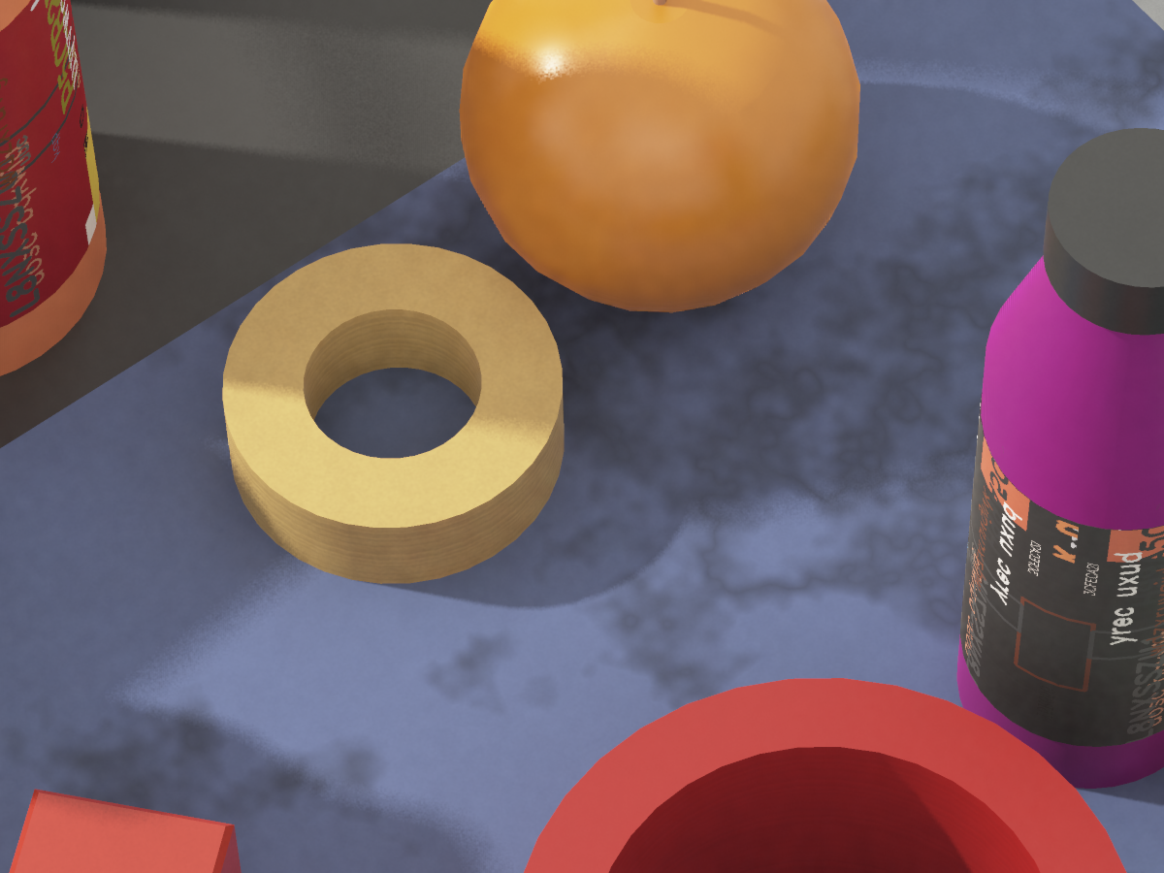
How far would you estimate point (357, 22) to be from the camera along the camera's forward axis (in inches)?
39.69

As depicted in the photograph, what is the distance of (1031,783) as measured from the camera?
0.861 m

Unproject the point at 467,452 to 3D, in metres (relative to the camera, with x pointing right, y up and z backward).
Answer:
(-0.020, -0.003, -0.932)

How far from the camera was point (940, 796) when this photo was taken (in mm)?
868

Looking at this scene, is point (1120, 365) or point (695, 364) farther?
point (695, 364)

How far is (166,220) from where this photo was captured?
98.4 centimetres

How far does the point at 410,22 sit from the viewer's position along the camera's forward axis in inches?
39.68

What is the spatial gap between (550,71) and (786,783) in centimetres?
13.8

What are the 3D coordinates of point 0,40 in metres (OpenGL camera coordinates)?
(-0.099, 0.067, -0.890)

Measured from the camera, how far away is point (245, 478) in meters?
0.938

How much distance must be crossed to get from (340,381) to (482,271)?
34 millimetres

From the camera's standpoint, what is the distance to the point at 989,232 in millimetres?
979

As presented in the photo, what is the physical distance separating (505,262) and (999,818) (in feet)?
0.568

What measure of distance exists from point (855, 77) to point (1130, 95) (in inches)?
2.90

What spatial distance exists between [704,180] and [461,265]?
2.20 inches

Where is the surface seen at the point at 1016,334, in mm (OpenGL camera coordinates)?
(69, 16, -832)

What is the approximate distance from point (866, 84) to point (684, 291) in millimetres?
80

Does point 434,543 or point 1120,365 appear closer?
point 1120,365

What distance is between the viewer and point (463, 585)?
0.939m

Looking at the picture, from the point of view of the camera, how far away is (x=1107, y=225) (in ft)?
2.639

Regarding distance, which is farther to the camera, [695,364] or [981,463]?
[695,364]
